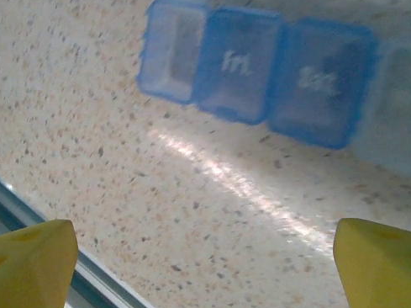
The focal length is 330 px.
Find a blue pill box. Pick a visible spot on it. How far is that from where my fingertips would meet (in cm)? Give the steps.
Where the fingertips would meet: pixel (204, 235), depth ~ 9.3 cm
Blue pill box: pixel (257, 77), depth ~ 11.8 cm
Ahead = object depth - fingertip depth = 11.8 - 9.3 = 2.5 cm
Right of the fingertips ~ 1.9 cm
Down from the fingertips ~ -4.8 cm
Straight-line distance = sqrt(ahead**2 + right**2 + down**2) = sqrt(2.5**2 + 1.9**2 + (-4.8)**2) = 5.7 cm
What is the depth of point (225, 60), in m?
0.123
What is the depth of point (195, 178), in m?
0.157
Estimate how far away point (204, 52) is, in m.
0.127
